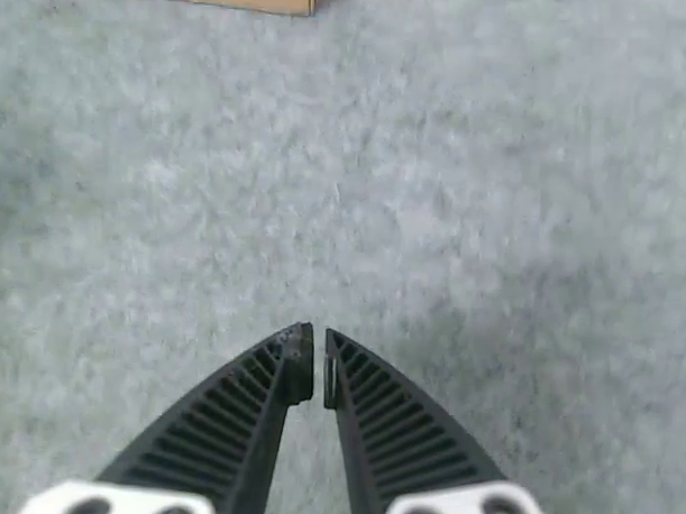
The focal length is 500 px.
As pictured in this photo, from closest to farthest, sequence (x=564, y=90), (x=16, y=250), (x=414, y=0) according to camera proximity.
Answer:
(x=16, y=250)
(x=564, y=90)
(x=414, y=0)

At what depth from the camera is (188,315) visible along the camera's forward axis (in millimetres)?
218

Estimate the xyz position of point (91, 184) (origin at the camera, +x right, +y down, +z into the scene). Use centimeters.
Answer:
(-11.7, -3.4, 23.9)

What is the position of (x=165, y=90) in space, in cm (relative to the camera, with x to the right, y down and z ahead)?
(-9.1, -8.6, 26.3)

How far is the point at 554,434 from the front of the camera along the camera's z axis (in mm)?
207

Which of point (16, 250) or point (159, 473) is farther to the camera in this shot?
point (16, 250)

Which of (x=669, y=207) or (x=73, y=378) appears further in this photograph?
(x=669, y=207)

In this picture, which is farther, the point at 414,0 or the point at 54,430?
the point at 414,0

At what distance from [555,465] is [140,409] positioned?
0.546 ft

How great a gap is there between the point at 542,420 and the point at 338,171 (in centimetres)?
14.5

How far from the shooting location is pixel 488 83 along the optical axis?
278 millimetres

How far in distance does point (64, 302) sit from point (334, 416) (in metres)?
0.123

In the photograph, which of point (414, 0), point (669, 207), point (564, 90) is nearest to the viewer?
point (669, 207)

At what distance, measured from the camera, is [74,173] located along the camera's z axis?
0.241 meters

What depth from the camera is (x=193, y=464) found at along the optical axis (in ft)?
0.280

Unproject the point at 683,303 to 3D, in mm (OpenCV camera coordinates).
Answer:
(158, 22, 233)

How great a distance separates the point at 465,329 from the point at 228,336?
0.103 metres

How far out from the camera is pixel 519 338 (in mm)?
222

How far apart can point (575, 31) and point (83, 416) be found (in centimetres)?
32.3

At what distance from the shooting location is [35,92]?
0.257m

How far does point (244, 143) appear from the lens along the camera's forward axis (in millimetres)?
253

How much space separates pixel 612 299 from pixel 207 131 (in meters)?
0.210

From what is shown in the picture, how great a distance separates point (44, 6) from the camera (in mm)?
280
